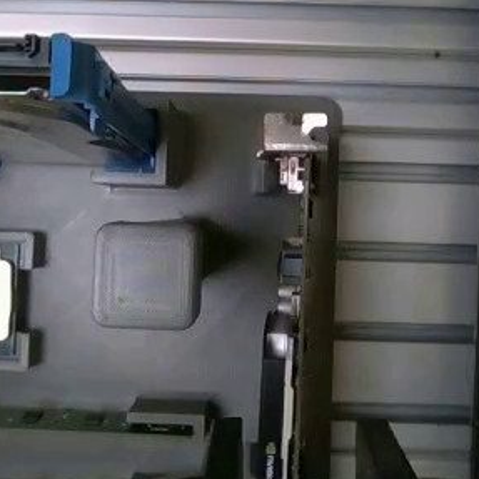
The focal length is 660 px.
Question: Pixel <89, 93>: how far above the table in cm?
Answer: Its height is 15.7 cm.

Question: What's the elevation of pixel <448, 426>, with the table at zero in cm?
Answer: Its height is 0.0 cm.

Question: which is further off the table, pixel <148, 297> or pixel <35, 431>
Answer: Pixel <148, 297> is higher.

